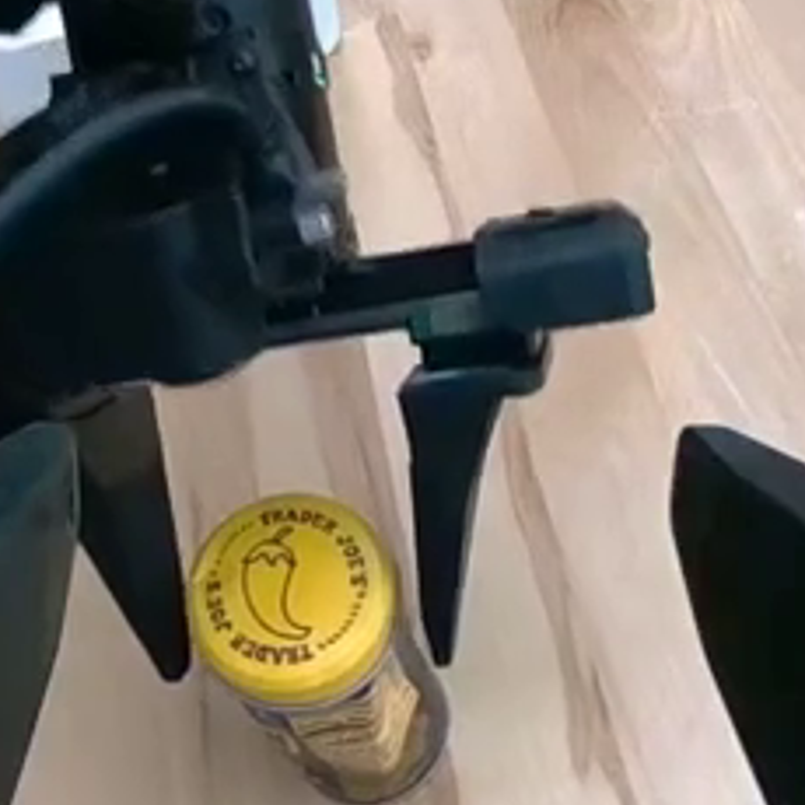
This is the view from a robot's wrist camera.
In the real world, how wide is the yellow-lidded spice jar at column 306, row 638?
A) 4 cm
B) 2 cm
C) 3 cm
=> A
What's the distance to the yellow-lidded spice jar at column 306, row 638 from the camera position?
A) 118 cm
B) 258 cm
C) 25 cm
D) 54 cm
=> C
